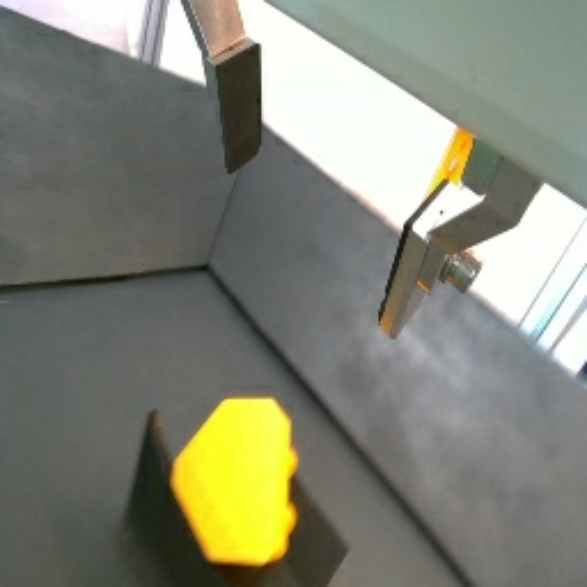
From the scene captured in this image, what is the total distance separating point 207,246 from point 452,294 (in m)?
0.329

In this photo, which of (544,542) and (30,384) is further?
(544,542)

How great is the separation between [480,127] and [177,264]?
447mm

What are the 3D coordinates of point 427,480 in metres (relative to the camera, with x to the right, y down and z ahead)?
(0.144, 0.141, 0.364)

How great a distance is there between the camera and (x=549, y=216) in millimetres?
458

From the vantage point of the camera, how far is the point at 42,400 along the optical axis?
27.8 cm

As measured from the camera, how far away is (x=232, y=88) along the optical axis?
0.141 metres

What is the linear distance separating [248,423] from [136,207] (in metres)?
0.312

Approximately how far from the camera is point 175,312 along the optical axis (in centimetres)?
42.4

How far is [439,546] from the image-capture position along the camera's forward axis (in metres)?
0.346

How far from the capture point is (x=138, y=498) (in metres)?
0.236

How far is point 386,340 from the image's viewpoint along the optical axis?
0.426 metres

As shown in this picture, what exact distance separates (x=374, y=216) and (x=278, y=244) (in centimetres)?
13.7

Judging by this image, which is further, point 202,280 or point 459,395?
point 202,280

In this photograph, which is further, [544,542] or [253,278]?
[253,278]

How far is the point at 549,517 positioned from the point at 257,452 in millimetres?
313

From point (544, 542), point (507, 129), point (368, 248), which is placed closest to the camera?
point (507, 129)

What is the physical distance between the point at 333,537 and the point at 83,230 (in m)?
0.338

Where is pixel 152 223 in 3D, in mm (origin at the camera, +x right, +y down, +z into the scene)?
(-168, -68, 449)

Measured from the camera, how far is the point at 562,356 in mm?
433

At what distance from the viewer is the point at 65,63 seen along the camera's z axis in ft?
1.262

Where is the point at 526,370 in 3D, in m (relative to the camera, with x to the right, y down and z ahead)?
(0.262, 0.061, 0.389)

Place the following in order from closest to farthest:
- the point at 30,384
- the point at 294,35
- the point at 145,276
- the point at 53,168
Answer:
1. the point at 30,384
2. the point at 53,168
3. the point at 145,276
4. the point at 294,35
